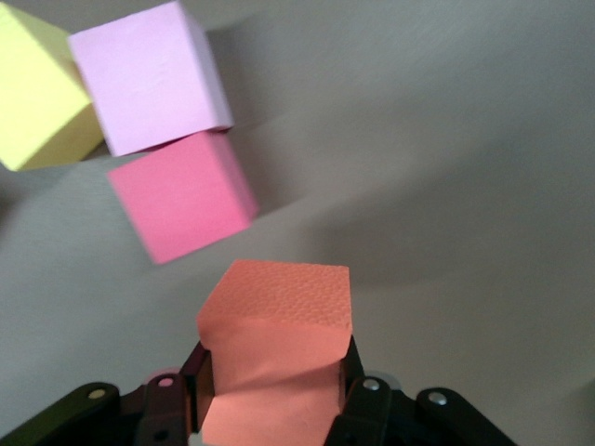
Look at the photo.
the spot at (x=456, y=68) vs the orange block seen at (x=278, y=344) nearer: The orange block seen at (x=278, y=344)
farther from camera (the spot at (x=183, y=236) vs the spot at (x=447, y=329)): The spot at (x=447, y=329)
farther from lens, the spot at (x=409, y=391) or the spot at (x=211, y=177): The spot at (x=409, y=391)
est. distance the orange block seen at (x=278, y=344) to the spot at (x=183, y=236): 104mm
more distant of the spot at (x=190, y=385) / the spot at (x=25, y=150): The spot at (x=25, y=150)
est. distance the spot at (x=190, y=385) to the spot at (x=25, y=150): 160mm
